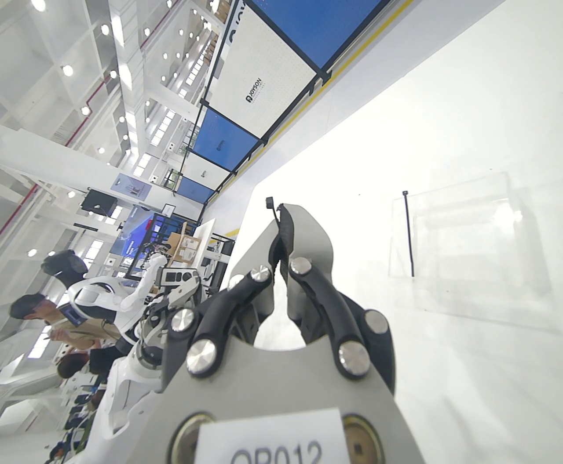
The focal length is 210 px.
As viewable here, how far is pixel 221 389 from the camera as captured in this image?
5.2 centimetres

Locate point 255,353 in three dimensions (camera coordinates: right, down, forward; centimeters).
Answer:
(-0.9, 3.9, 5.9)

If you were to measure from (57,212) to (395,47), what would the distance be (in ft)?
24.077

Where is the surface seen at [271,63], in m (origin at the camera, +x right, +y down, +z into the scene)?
(-0.164, -1.795, 2.209)

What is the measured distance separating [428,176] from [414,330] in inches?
7.22

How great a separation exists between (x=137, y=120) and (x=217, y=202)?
3.599m

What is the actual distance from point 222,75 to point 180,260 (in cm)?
227.6

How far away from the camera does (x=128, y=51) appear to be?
432.6cm

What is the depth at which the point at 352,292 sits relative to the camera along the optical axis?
27.8 cm

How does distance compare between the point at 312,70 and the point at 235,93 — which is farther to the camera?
the point at 235,93

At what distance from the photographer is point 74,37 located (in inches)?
149.41

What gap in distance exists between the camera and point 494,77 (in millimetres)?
229

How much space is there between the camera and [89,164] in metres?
4.177

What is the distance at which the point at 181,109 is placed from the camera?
5.506m

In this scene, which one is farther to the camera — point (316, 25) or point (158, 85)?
point (158, 85)

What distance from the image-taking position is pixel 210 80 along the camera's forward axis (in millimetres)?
2532

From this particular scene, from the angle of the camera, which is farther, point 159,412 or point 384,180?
point 384,180

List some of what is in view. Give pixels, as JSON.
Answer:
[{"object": "zip tie", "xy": [268, 203]}, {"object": "clear sheet", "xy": [483, 245]}]
